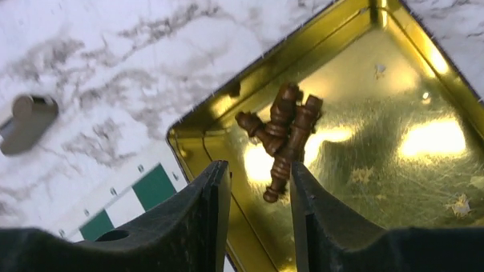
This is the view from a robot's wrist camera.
Is the gold tin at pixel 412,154 beyond where the jaws end up after a 2.1 cm advance along their pointing direction? True or false?
True.

How far laterally do the gripper fingers have to travel to be aligned with the dark brown pawn at pixel 248,121?
1.1 cm left.

The gold tin sideways from the fingers: how far?
9.9 cm right.

After going 4 cm forward, am I still short of the dark brown pawn at pixel 248,121? True or false?
True.

